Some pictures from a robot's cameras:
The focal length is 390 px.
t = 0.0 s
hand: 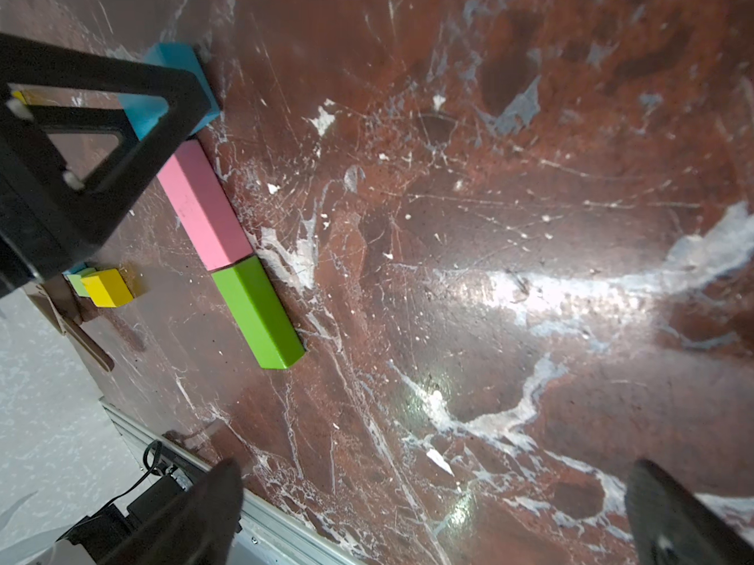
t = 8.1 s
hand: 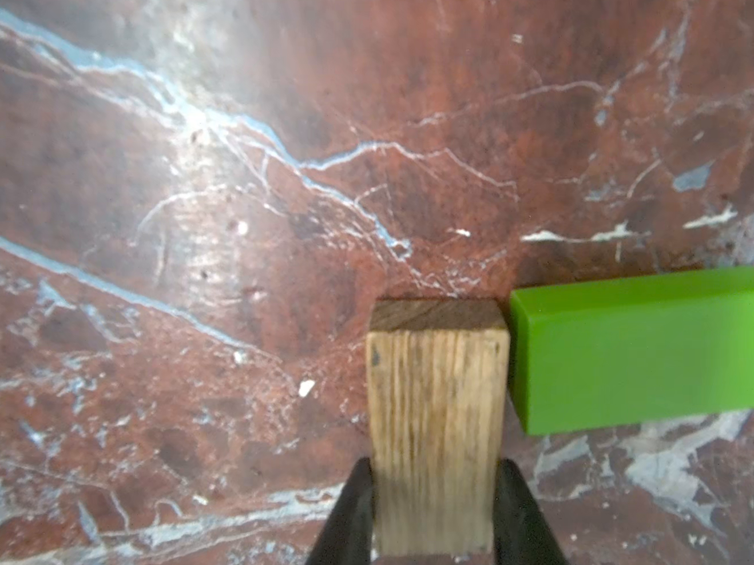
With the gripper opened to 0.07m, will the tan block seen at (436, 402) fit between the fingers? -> Yes
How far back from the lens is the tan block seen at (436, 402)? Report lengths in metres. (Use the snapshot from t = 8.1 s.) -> 0.082
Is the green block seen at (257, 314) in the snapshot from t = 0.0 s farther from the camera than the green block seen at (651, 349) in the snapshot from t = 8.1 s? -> Yes
